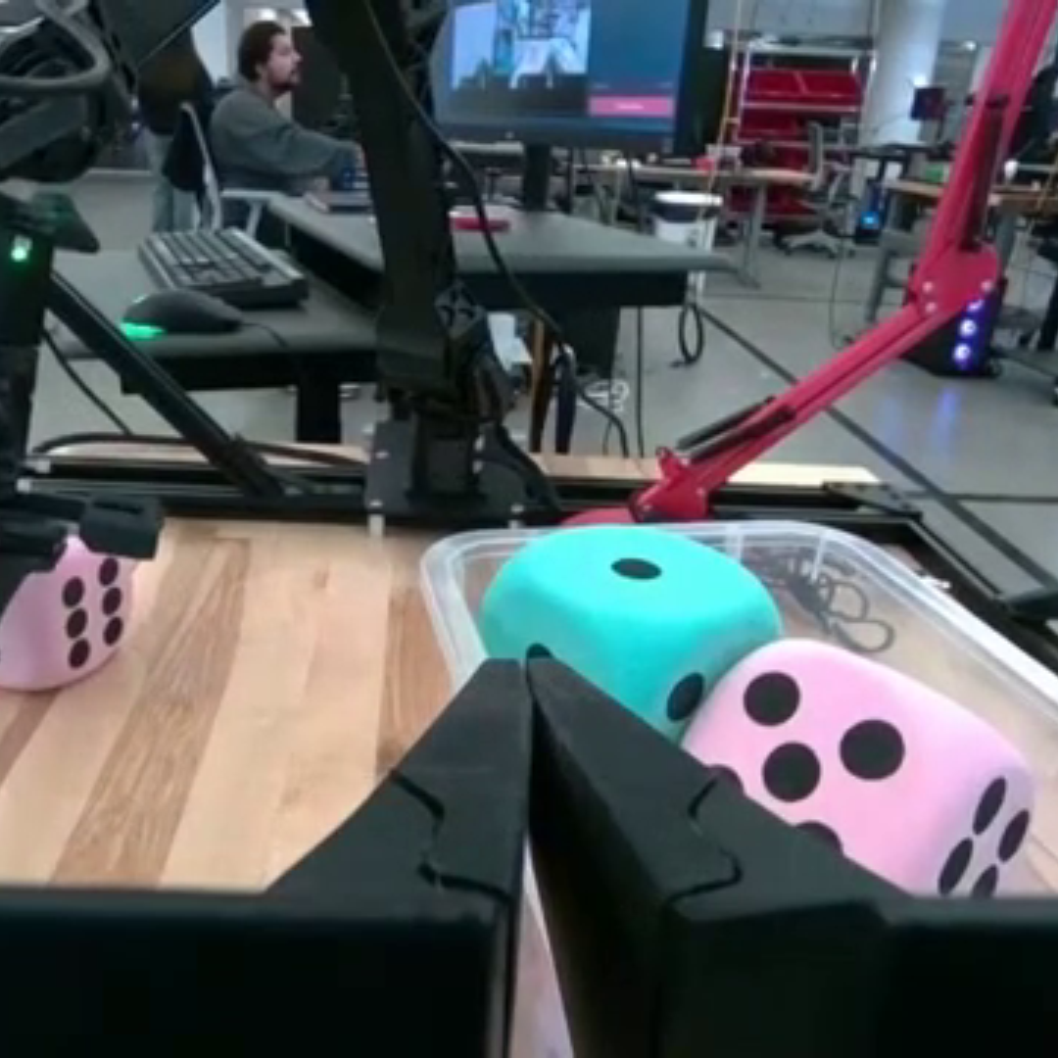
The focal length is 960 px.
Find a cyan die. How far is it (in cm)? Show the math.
Position in the image: (618, 601)
Edge pixels: (509, 561), (735, 661)
Size in the image = √((735 − 509)² + (661 − 561)²) = 247 px
Actual size ≈ 8.1 cm
Distance from the camera = focal length × actual size ÷ size in the image = 960 × 8.1 ÷ 247 = 31.5 cm
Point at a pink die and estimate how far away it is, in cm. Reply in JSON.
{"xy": [853, 750], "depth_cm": 26.3}
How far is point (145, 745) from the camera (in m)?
0.487
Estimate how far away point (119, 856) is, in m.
0.416
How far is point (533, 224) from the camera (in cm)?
139.8
